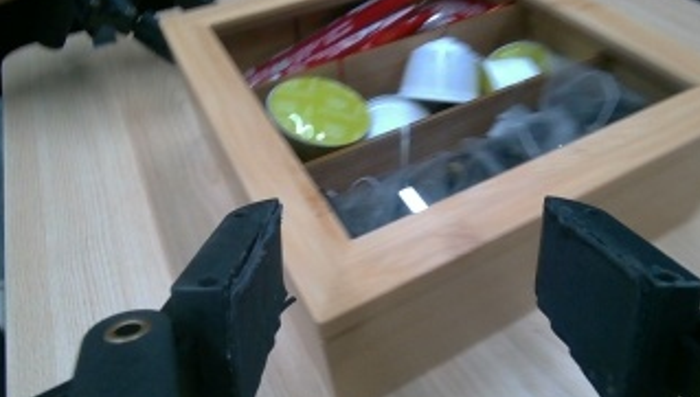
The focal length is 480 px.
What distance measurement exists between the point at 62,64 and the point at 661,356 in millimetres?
489

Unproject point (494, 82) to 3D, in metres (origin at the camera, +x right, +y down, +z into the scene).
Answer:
(0.079, -0.064, 0.258)

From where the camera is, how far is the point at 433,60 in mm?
263

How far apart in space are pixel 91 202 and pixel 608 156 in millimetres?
296

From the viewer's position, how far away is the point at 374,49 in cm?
27.3

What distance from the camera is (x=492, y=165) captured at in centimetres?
21.7

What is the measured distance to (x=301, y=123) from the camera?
23.4 cm

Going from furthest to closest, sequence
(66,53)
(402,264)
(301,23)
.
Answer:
(66,53) > (301,23) > (402,264)

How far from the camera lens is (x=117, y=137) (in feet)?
1.162

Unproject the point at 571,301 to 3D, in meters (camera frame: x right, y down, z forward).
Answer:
(0.041, 0.019, 0.087)

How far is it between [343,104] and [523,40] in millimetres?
148

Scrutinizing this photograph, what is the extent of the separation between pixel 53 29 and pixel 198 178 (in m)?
0.192

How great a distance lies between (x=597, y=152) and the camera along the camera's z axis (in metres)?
0.192

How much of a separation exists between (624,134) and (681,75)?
0.217ft

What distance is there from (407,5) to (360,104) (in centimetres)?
9.7

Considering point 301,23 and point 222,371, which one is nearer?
point 222,371

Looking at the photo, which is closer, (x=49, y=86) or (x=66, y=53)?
(x=49, y=86)

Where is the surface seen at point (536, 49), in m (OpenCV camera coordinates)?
(0.115, -0.092, 0.288)

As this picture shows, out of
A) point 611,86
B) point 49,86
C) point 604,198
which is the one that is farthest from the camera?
point 49,86

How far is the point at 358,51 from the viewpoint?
0.289m

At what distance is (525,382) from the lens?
0.695 feet

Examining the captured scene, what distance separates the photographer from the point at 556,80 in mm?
244

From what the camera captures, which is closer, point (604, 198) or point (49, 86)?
point (604, 198)
